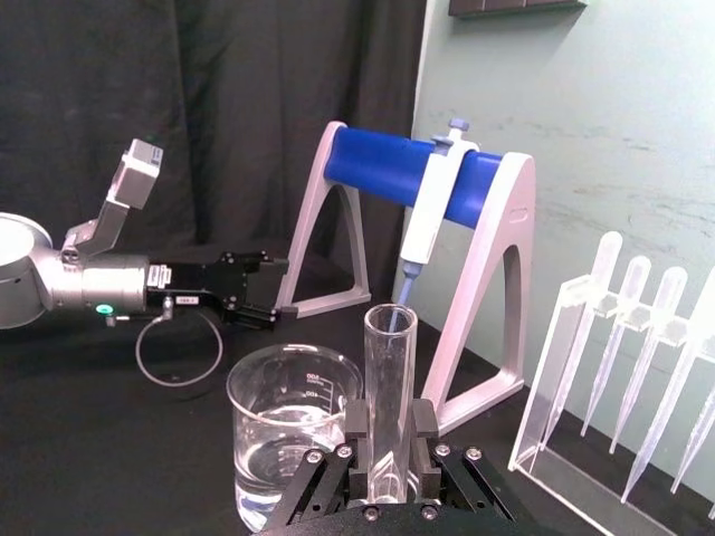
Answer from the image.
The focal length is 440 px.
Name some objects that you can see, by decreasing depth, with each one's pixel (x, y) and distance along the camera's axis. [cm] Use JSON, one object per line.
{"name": "white and blue pipette", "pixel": [435, 192], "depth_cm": 40.8}
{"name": "glass beaker", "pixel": [289, 400], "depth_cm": 36.4}
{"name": "clear acrylic rack", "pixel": [581, 299], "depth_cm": 33.7}
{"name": "plastic transfer pipette", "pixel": [610, 245], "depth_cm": 32.2}
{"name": "plastic transfer pipette", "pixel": [635, 279], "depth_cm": 31.4}
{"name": "plastic transfer pipette", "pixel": [669, 292], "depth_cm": 29.7}

